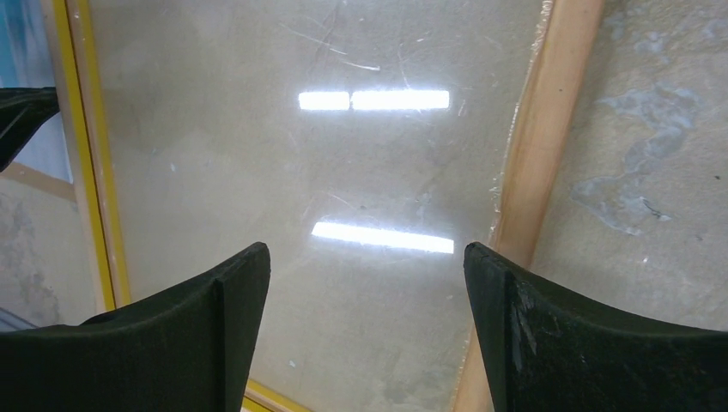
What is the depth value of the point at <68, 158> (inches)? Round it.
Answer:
13 inches
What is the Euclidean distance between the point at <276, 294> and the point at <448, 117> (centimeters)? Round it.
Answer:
16 centimeters
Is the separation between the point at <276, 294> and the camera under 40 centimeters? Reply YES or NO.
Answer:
YES
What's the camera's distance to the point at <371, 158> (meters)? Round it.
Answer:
0.20 meters
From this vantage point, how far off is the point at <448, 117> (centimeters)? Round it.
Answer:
17 centimeters
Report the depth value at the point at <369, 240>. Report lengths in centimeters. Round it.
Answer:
21 centimeters
